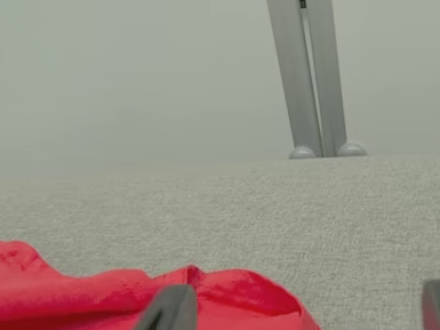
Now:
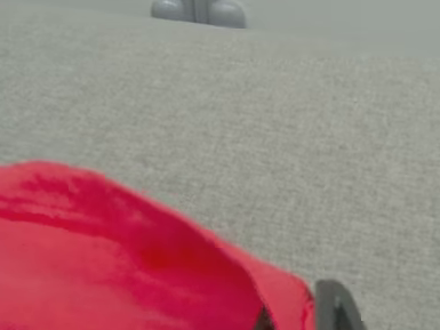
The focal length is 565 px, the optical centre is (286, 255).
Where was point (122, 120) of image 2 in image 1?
[360, 219]
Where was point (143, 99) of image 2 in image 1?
[368, 205]
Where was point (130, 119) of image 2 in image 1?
[366, 218]
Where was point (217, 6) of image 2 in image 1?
[343, 148]
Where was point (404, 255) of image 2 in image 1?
out of view
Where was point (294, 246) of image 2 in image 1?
out of view
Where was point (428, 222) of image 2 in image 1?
out of view
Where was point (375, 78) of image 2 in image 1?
out of view
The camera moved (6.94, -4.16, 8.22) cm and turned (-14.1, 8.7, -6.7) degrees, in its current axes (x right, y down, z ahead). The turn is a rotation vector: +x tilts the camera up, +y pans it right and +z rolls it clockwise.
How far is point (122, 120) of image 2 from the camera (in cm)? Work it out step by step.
Same point in image 1: (360, 219)
Lens distortion: small
With the camera's turn undone = (360, 219) rotated by (14.1, -8.7, 6.7) degrees = (287, 80)
Disparity in x = 287 − 122 = 165 px
Pixels from centre = 287 − 286 = 1 px
Depth = (focal length × move right − pixels from centre × move ahead) / disparity = (565 × 6.94 − 1 × 8.22) / 165 = (3921.1 − 8.22) / 165 = 3912.88 / 165 = 23.7 cm
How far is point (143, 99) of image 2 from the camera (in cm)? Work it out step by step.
Same point in image 1: (368, 205)
Lens distortion: small
With the camera's turn undone = (368, 205) rotated by (14.1, -8.7, 6.7) degrees = (297, 66)
Disparity in x = 297 − 143 = 154 px
Pixels from centre = 297 − 286 = 11 px
Depth = (focal length × move right − pixels from centre × move ahead) / disparity = (565 × 6.94 − 11 × 8.22) / 154 = (3921.1 − 90.42) / 154 = 3830.68 / 154 = 24.9 cm
